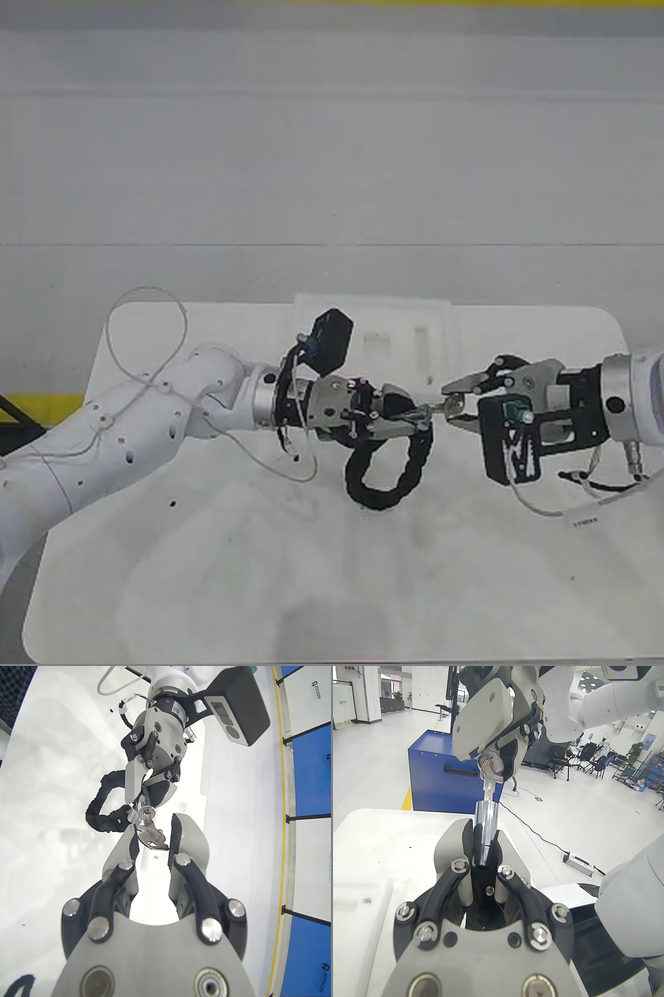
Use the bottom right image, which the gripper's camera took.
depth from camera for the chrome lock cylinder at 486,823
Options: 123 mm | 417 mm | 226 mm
123 mm
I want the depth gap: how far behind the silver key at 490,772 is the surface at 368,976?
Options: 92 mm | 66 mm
66 mm
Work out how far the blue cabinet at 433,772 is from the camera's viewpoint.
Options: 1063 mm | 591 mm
591 mm
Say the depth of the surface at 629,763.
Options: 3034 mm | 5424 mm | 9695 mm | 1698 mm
5424 mm
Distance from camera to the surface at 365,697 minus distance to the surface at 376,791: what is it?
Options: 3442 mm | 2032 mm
2032 mm
